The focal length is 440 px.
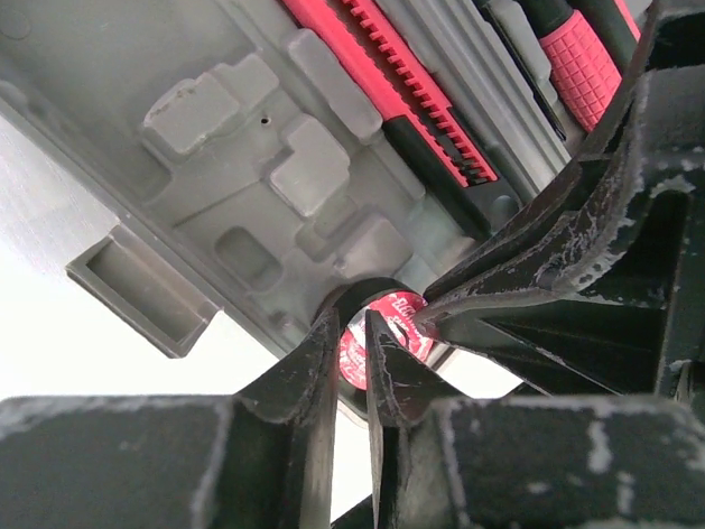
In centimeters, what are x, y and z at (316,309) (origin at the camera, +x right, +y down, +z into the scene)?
(-1.4, 1.8, 17.0)

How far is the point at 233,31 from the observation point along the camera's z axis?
0.488ft

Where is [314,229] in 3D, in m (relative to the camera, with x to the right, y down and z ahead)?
(-0.015, -0.014, 0.169)

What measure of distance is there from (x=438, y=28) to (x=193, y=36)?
86 mm

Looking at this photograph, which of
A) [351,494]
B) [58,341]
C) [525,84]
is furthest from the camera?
[351,494]

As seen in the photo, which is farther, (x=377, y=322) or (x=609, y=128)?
(x=377, y=322)

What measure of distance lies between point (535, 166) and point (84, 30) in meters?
0.169

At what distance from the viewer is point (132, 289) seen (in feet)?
0.426

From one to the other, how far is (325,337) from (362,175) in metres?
0.080

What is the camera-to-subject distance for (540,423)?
0.033 m

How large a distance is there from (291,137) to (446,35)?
0.069 m

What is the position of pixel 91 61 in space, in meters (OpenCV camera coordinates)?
(-0.082, -0.064, 0.137)

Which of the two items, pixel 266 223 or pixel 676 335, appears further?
pixel 266 223

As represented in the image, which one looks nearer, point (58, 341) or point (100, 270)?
point (100, 270)

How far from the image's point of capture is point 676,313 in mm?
73

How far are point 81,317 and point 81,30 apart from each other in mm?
92

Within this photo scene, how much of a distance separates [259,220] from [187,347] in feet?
0.169

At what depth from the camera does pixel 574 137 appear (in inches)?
7.83

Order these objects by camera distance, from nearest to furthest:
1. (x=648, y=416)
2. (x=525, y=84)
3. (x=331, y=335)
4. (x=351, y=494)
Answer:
(x=648, y=416), (x=331, y=335), (x=525, y=84), (x=351, y=494)

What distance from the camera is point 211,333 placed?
0.164 metres

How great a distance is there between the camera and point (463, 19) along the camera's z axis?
15.9cm

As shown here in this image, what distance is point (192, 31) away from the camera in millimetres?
145

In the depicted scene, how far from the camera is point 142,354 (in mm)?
157
